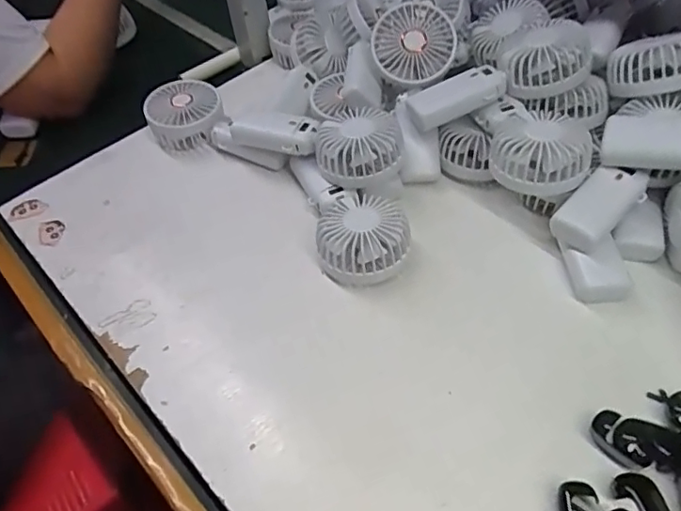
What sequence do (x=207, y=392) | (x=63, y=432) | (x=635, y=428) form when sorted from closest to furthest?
(x=635, y=428) → (x=207, y=392) → (x=63, y=432)

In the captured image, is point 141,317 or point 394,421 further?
point 141,317

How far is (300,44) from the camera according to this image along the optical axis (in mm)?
673

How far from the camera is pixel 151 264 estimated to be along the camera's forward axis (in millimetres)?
540

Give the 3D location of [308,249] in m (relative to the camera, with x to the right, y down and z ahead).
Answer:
(-0.032, -0.006, 0.532)

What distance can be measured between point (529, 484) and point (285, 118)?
410 mm

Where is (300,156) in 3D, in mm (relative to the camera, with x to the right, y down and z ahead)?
(-42, -104, 567)

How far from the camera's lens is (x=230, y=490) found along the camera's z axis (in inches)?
15.45

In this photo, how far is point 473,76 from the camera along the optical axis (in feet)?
1.77

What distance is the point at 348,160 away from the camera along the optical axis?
0.53 meters

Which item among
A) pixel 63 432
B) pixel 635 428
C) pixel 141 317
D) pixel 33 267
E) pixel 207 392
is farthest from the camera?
pixel 63 432

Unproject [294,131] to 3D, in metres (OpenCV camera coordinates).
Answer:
(-0.047, -0.127, 0.559)

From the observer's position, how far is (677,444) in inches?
15.09

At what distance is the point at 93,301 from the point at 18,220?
0.553 ft

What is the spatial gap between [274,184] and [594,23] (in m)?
0.39

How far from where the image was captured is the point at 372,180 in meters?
0.53

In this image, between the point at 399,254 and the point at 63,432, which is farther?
the point at 63,432

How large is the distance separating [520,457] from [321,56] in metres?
0.50

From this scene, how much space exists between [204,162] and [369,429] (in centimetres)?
37.0

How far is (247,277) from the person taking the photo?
52.3cm

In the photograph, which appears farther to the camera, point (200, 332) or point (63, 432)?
point (63, 432)

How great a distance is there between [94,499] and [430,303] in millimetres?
538

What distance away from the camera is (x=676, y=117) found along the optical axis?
1.608 ft
